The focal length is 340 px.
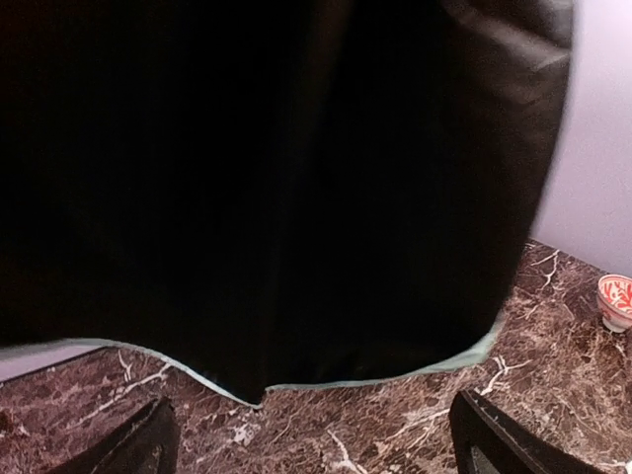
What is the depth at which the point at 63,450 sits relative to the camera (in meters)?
0.284

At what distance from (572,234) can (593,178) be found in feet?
0.477

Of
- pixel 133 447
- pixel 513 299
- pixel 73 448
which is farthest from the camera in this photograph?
pixel 513 299

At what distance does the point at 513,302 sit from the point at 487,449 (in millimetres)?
517

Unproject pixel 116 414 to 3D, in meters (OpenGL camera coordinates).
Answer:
(-0.246, -0.226, -0.346)

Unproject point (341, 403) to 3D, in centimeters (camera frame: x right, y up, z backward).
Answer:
(3.9, -19.3, -36.3)

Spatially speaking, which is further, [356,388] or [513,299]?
[513,299]

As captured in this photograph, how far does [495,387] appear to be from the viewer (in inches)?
13.63

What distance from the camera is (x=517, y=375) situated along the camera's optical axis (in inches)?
13.91

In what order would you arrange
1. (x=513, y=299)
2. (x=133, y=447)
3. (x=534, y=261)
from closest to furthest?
(x=133, y=447)
(x=513, y=299)
(x=534, y=261)

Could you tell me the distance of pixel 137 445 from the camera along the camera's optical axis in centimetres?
6.3

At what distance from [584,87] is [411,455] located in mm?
755

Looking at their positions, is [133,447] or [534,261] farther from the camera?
[534,261]

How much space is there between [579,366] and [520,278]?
0.225m

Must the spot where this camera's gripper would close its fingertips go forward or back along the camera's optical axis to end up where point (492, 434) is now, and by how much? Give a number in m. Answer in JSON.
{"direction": "back", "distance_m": 0.030}

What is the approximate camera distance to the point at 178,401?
1.221 ft

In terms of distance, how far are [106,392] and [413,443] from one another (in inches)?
15.66

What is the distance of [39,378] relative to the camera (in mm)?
387

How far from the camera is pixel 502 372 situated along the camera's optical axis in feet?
1.195

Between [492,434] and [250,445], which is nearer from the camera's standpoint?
[492,434]

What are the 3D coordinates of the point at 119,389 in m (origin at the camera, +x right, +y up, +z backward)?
(-0.258, -0.208, -0.385)

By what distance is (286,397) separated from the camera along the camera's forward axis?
0.376 m

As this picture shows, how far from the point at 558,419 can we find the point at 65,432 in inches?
23.93

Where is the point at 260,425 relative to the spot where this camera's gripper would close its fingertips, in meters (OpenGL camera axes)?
(-0.056, -0.157, -0.249)

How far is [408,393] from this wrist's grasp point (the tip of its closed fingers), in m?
0.323

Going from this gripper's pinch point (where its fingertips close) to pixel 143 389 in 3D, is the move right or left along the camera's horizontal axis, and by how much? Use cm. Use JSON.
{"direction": "left", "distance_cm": 22.2}

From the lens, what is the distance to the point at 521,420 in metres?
0.295
